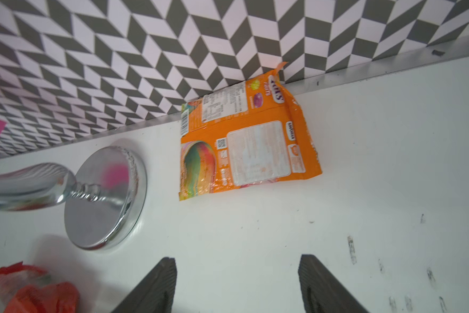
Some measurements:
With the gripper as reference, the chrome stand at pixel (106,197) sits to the left.
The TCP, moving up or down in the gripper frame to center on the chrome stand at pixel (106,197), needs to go 0.081 metres down.
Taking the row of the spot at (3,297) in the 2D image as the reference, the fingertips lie above it.
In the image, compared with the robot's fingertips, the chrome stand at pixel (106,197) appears higher.
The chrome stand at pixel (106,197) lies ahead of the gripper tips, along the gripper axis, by 0.150 metres.
